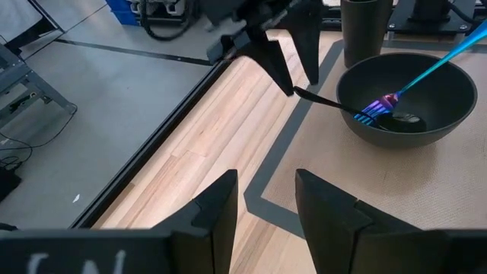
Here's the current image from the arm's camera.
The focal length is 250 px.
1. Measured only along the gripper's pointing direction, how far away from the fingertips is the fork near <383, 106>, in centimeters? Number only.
24.6
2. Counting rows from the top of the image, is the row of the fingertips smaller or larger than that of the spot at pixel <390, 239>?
smaller
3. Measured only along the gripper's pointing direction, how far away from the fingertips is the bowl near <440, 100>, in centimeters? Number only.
22.4
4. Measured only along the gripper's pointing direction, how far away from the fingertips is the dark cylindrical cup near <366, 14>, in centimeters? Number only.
30.5
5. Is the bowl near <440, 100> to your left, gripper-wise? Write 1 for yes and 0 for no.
0
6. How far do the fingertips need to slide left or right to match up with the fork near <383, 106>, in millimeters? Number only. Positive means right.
184
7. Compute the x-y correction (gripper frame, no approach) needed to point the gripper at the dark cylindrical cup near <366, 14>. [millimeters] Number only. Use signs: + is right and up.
[166, 106]
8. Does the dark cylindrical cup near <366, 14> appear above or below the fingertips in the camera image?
above
